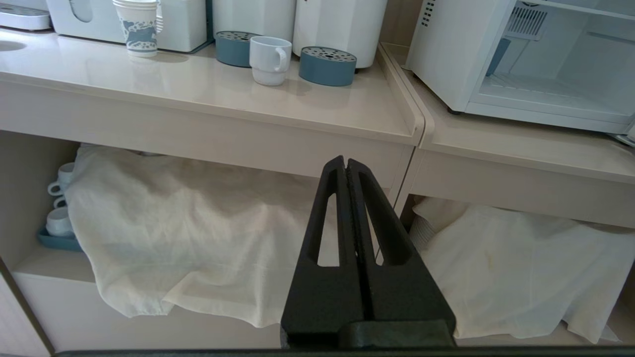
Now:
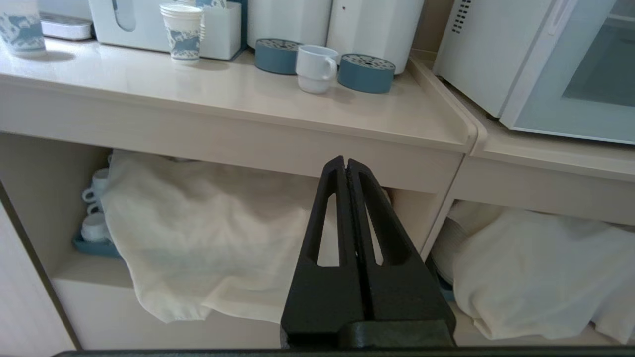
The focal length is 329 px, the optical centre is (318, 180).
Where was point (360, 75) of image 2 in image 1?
[320, 68]
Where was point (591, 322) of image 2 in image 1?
[563, 321]
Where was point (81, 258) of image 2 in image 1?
[46, 252]
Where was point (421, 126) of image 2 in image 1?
[373, 118]
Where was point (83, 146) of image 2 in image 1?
[48, 139]
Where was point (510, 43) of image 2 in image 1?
[468, 35]
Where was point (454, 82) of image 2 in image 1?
[422, 76]
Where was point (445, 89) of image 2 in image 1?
[407, 82]
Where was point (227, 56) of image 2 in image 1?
[187, 49]
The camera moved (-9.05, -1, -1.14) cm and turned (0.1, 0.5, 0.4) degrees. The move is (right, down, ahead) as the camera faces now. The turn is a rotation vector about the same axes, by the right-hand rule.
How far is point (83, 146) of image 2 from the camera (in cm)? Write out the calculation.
In image 1: (48, 139)
Lens distortion: small
Without the rotation = (48, 139) rotated by (-0.1, -0.5, -0.4) degrees = (43, 141)
Parallax in x = 43 - 83 = -40 px
Pixels from centre = 43 - 318 = -275 px
Depth = (focal length * move right - pixels from centre * move ahead) / parallax = (329 * (-9.05) - (-275) * (-1.14)) / (-40) = (-2977.45 - 313.5) / (-40) = -3290.95 / (-40) = 82.3 cm
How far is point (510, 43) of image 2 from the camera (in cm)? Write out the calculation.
In image 1: (468, 35)
Lens distortion: small
Without the rotation = (468, 35) rotated by (-0.1, -0.5, -0.4) degrees = (463, 35)
Parallax in x = 463 - 510 = -47 px
Pixels from centre = 463 - 318 = 145 px
Depth = (focal length * move right - pixels from centre * move ahead) / parallax = (329 * (-9.05) - 145 * (-1.14)) / (-47) = (-2977.45 - (-165.3)) / (-47) = -2812.15 / (-47) = 59.8 cm
